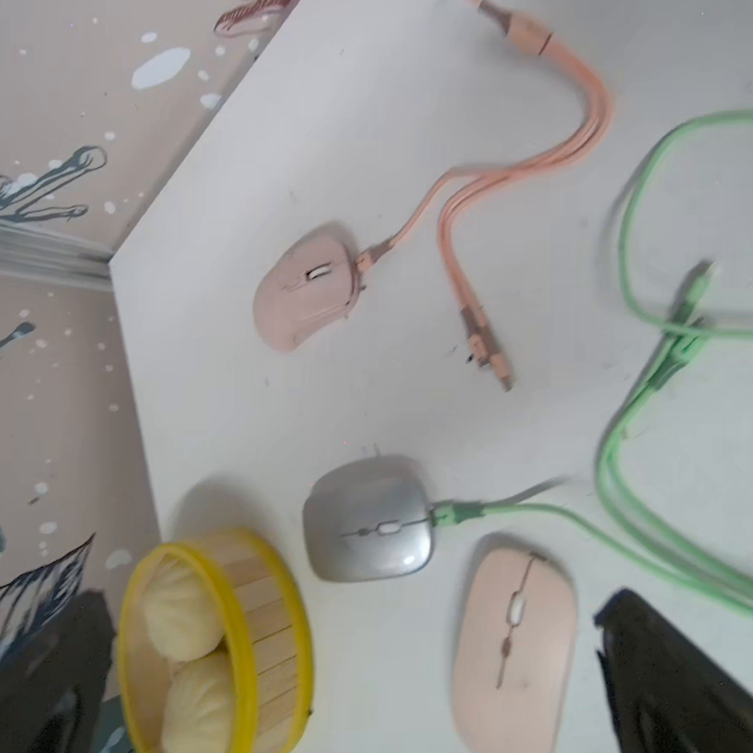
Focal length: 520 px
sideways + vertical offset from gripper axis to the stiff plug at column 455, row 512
Right: 64 millimeters / down: 151 millimeters.
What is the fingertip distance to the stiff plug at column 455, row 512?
236 millimeters.
